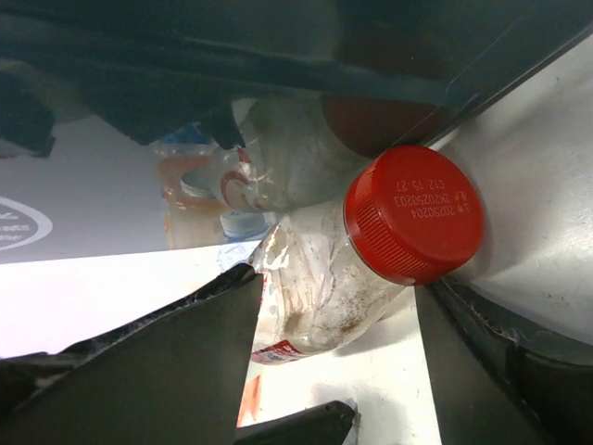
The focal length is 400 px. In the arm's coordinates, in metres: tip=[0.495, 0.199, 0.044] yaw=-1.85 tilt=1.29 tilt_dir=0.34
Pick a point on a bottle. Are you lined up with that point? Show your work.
Bottle: at (361, 246)
Going straight down, the gripper lands at: (338, 271)
Offset right in the picture ≈ 0.037 m
Offset up in the picture ≈ 0.011 m
Picture right, in the arm's axes = (cos(yaw), sin(yaw)) = (cos(-1.85), sin(-1.85)) = (-0.276, -0.961)
Picture up, in the arm's axes = (-sin(yaw), cos(yaw)) = (0.961, -0.276)
Move = offset right · picture right + offset up · picture up = 0.037 · (-0.276, -0.961) + 0.011 · (0.961, -0.276) = (0.000, -0.039) m
New position = tip + move = (0.495, 0.199) + (0.000, -0.039) = (0.495, 0.160) m
Distance to move = √(0.000² + (-0.039)²) = 0.039 m
Lined up (within 0.02 m)? 0.039 ≥ 0.02, so no
